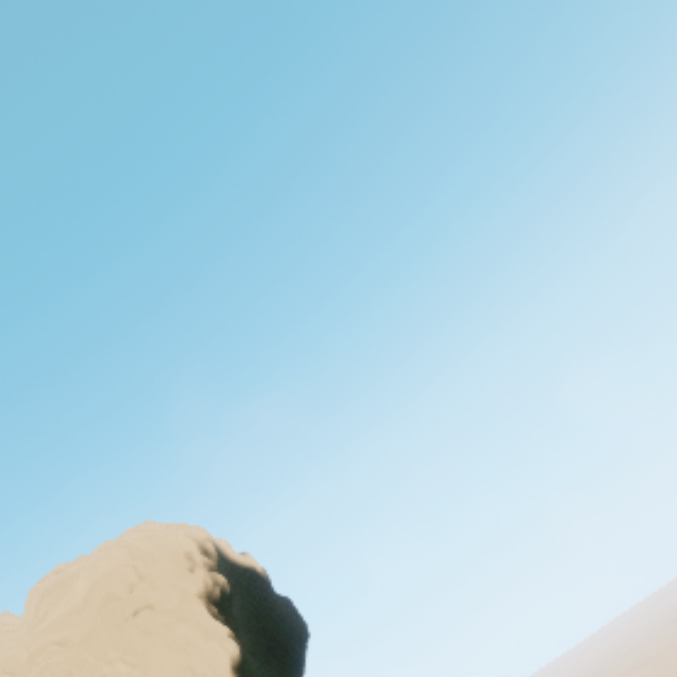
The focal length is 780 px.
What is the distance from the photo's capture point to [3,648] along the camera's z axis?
31841 millimetres

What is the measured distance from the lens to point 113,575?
31.4 metres

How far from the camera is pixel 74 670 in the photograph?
89.8 ft

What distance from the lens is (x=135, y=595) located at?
100 feet

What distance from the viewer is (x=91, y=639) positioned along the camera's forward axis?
29.5 metres

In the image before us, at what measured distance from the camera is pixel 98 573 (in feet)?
106

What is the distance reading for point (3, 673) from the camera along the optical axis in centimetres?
2961

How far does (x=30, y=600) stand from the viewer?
3648 cm
